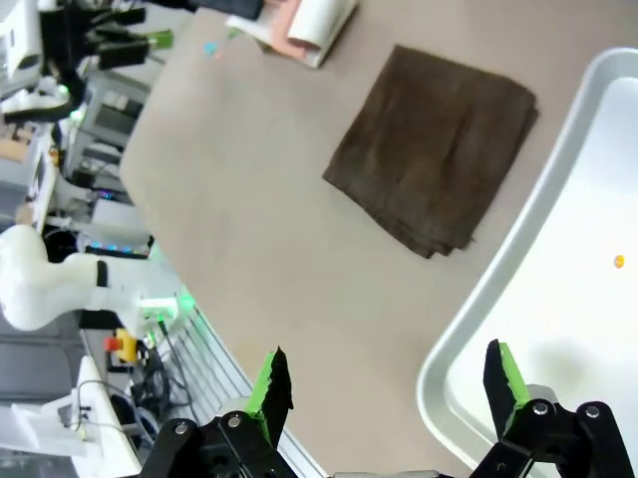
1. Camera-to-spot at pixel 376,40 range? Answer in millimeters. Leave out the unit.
352
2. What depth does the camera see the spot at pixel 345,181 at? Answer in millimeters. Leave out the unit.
338
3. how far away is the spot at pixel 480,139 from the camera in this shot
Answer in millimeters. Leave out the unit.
266
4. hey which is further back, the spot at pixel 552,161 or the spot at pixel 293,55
spot at pixel 293,55
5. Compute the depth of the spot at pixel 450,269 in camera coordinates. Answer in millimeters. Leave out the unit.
280
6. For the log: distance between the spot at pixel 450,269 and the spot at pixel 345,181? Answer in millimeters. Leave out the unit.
127
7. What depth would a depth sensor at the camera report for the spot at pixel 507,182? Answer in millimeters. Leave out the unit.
258
